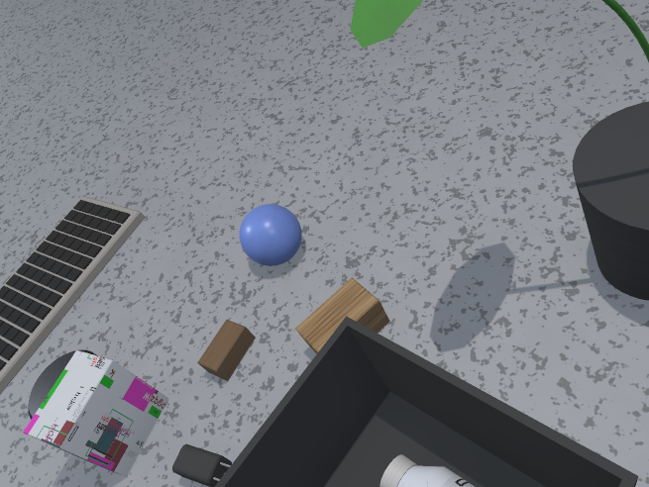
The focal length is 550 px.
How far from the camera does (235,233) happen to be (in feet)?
2.192

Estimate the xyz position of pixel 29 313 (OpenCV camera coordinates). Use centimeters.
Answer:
(-36.2, 8.6, 69.0)

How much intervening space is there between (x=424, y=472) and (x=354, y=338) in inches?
4.16

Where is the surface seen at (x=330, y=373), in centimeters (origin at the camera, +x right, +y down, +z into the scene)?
(0.4, 9.3, 38.8)

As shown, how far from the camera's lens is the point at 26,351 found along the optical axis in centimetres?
65.3

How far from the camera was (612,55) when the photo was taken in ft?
2.053

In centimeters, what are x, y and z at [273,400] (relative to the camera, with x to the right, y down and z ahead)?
(-4.7, 14.6, 50.7)

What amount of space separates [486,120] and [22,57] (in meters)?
1.107

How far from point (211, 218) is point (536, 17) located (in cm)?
49.8

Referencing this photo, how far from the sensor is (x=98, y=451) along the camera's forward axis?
48.3cm

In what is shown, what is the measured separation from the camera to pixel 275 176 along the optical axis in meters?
0.706

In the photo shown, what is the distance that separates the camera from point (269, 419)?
36.0 centimetres

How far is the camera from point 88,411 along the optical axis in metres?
0.471

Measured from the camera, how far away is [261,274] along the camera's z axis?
611 millimetres

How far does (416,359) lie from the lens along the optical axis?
34.8 centimetres
